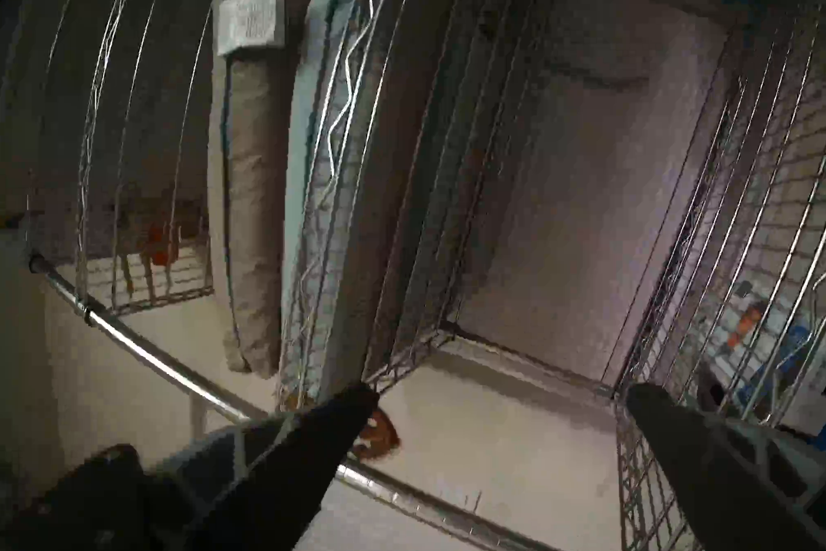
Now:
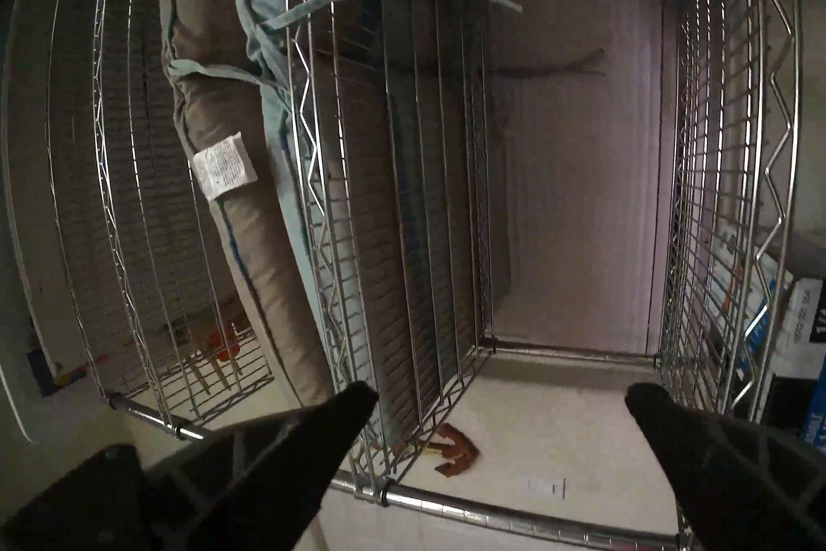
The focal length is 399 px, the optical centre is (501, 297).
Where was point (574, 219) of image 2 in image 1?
[572, 231]
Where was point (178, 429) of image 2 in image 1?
[89, 311]
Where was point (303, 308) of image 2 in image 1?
[275, 216]
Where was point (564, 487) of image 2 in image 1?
[477, 500]
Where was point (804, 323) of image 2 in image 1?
[823, 374]
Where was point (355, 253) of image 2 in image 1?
[363, 161]
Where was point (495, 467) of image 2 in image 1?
[412, 461]
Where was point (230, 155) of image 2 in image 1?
[266, 9]
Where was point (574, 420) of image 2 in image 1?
[511, 432]
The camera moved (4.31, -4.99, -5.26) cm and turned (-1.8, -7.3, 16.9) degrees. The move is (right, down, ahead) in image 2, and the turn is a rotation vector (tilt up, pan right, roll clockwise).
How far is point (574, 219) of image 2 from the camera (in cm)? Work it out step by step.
In image 1: (572, 231)
Lens distortion: small
With the camera's turn undone = (572, 231) rotated by (1.8, 7.3, -16.9) degrees = (601, 190)
Parallax in y = 190 − 219 = -29 px
Pixels from centre = 190 − 297 = -107 px
Depth = (focal length × move down − pixels from centre × move ahead) ÷ parallax = (399 × (-4.99) − (-107) × (-5.26)) ÷ (-29) = (-1991.01 − 562.82) ÷ (-29) = -2553.83 ÷ (-29) = 88.1 cm
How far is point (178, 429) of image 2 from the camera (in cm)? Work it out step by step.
In image 1: (89, 311)
Lens distortion: too large to triangulate
Depth by eye ≈ 54.7 cm
